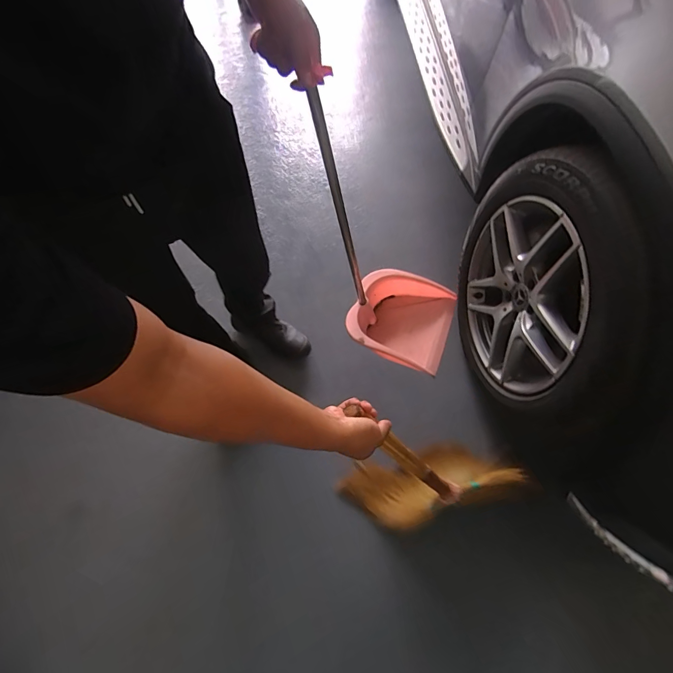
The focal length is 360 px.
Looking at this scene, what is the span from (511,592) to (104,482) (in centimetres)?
116.6

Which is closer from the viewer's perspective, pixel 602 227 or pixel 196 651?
pixel 602 227

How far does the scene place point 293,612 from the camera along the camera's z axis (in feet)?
3.401

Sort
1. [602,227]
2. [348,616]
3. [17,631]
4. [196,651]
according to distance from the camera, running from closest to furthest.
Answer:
[602,227], [17,631], [196,651], [348,616]

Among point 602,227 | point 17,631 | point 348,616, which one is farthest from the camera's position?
point 348,616

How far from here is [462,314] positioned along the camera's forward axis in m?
1.211

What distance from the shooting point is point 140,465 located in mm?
1057

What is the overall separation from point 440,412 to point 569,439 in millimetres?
396

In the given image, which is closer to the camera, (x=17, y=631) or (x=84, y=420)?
(x=17, y=631)

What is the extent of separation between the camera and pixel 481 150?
1125 millimetres

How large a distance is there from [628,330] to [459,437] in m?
0.581

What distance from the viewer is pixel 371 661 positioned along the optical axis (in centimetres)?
100.0

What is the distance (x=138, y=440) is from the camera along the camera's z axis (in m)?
1.083

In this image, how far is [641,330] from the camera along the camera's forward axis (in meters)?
0.617

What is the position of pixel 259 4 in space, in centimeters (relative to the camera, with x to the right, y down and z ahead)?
(-9.2, -40.0, 44.0)

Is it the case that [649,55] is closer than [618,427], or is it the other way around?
[618,427]

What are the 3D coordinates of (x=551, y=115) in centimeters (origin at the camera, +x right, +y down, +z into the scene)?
(46.5, -47.7, 78.8)

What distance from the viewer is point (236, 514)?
109.2 centimetres

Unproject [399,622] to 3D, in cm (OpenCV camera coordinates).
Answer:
(17.9, 81.7, 104.1)

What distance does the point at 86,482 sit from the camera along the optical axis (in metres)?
0.991

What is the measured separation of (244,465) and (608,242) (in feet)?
3.601

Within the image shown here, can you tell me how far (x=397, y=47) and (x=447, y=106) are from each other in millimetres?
826

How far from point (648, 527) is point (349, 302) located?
95.3 centimetres
